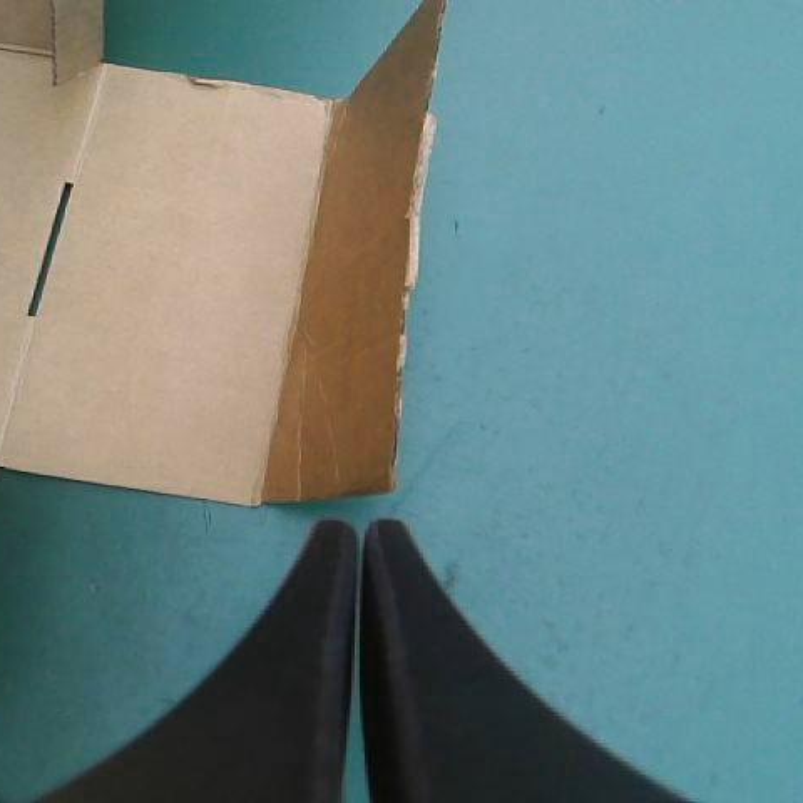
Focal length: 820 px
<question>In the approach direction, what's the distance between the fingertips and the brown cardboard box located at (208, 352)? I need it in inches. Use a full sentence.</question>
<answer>Projected onto the approach axis, the distance from the fingertips to the brown cardboard box located at (208, 352) comes to 8.4 in.</answer>
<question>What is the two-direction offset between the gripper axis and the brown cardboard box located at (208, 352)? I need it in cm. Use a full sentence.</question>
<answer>To center the brown cardboard box located at (208, 352) on the tool axis, the gripper moves 6.0 cm left and 4.2 cm down.</answer>
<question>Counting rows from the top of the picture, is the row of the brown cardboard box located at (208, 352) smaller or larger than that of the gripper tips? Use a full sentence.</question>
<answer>The row number is smaller for the brown cardboard box located at (208, 352).</answer>
